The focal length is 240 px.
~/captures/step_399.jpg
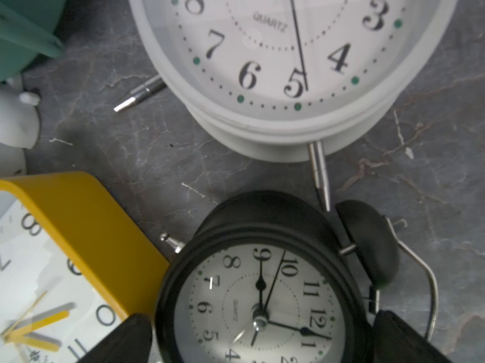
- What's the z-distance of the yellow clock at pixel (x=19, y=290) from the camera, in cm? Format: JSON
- {"result_cm": 13}
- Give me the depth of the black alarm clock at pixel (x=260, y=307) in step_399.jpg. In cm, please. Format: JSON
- {"result_cm": 9}
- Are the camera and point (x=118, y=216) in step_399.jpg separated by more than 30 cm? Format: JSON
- {"result": false}
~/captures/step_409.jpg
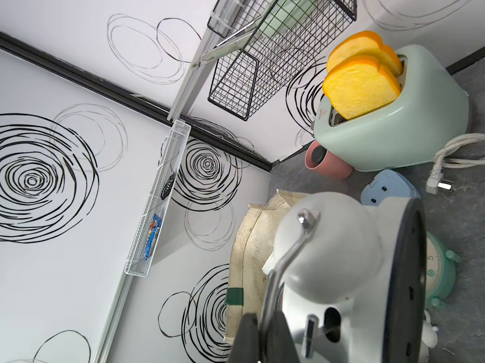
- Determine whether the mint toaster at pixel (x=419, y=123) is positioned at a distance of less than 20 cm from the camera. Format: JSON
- {"result": false}
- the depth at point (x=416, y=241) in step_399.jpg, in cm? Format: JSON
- {"result_cm": 12}
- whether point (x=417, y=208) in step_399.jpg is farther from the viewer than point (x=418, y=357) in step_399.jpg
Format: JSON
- {"result": true}
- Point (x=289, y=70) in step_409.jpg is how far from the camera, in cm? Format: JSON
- {"result_cm": 59}
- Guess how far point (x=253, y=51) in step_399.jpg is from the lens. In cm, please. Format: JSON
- {"result_cm": 8}
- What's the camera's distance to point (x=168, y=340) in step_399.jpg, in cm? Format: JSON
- {"result_cm": 9}
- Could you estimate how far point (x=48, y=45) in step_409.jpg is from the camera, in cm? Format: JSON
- {"result_cm": 73}
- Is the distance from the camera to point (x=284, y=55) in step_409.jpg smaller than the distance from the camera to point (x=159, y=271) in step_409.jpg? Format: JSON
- {"result": true}
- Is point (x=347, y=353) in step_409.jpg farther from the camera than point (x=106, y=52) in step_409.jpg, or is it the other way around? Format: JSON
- {"result": "point (x=106, y=52) in step_409.jpg"}
